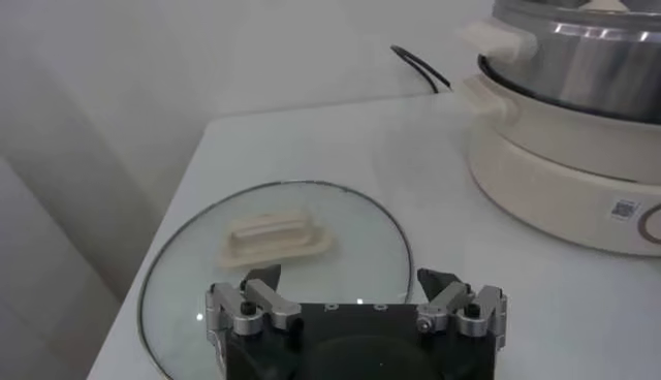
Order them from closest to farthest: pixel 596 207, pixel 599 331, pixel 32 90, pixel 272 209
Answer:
pixel 599 331 < pixel 596 207 < pixel 272 209 < pixel 32 90

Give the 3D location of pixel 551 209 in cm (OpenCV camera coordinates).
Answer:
(22.5, 1.8, 34.6)

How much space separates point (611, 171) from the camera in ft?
0.967

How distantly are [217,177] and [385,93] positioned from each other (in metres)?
0.364

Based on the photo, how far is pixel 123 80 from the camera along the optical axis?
0.592 metres

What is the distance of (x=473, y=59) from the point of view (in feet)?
2.113

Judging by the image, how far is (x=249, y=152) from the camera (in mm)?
552

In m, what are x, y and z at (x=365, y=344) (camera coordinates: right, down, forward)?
(0.013, 0.059, 0.132)

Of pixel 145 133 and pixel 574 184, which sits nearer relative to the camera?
pixel 574 184

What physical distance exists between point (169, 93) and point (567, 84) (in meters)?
0.604

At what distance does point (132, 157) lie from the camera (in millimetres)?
679

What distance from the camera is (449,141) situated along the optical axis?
0.536 m

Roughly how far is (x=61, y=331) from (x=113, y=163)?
0.317 metres

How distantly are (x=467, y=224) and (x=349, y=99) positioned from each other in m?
0.373

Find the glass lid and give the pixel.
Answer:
[278, 238]

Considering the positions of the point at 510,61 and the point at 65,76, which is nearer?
the point at 510,61

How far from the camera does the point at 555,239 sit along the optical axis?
365mm

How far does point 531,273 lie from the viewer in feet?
1.099
